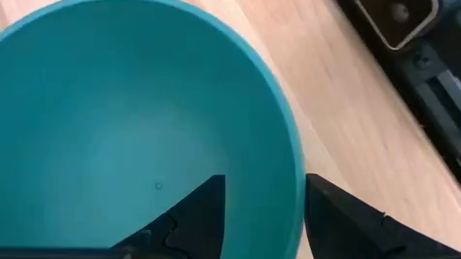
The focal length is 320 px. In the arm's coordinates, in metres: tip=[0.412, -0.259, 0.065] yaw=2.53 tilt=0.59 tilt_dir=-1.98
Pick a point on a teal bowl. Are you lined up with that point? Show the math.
Teal bowl: pixel (117, 102)
Going straight down, the gripper lands at: (267, 193)
Gap right in the image ≈ -0.076 m
Gap up in the image ≈ 0.048 m
Image right, in the arm's axes = (cos(yaw), sin(yaw)) = (cos(2.53), sin(2.53)) = (-0.819, 0.574)
Image up, in the arm's axes = (-sin(yaw), cos(yaw)) = (-0.574, -0.819)
Move = gap right × image right + gap up × image up = -0.076 × (-0.819, 0.574) + 0.048 × (-0.574, -0.819) = (0.035, -0.083) m
Target = tip + move = (0.412, -0.259) + (0.035, -0.083) = (0.447, -0.342) m
Length of the move = √(0.035² + (-0.083)²) = 0.090 m
Lined up (within 0.02 m)? 0.090 ≥ 0.02, so no
